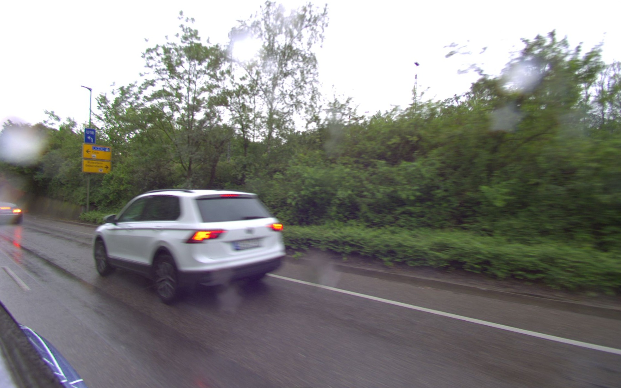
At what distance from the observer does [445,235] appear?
19.9ft

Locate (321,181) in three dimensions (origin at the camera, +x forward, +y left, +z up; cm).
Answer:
(887, -44, 32)

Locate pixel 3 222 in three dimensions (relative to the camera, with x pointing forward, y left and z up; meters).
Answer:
(19.42, 18.22, -1.75)

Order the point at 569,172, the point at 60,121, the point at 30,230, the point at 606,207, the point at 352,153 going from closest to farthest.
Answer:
the point at 606,207
the point at 569,172
the point at 352,153
the point at 30,230
the point at 60,121

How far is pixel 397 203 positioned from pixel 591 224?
344cm

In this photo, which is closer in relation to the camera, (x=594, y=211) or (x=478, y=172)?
(x=594, y=211)

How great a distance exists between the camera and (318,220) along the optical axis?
4.19 metres

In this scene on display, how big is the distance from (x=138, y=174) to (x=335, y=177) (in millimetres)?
14247

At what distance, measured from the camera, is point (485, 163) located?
7321 millimetres

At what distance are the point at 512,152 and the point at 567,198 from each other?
177 cm

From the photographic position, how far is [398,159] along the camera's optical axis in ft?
31.2

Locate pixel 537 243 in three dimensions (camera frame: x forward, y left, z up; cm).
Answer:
(542, -390, -83)

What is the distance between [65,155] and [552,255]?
30.9 metres

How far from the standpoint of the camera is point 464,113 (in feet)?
27.2

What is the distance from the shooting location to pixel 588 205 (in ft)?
17.6

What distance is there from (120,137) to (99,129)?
4000 mm

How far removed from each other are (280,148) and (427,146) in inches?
215

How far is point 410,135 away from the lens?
9.06 metres

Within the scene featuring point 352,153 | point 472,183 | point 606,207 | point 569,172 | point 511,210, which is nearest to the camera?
point 606,207

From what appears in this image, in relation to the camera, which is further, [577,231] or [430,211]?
[430,211]

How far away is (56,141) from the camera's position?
28.3 meters

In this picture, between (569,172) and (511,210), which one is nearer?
(569,172)

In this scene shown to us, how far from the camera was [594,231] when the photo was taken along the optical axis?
5.08 m
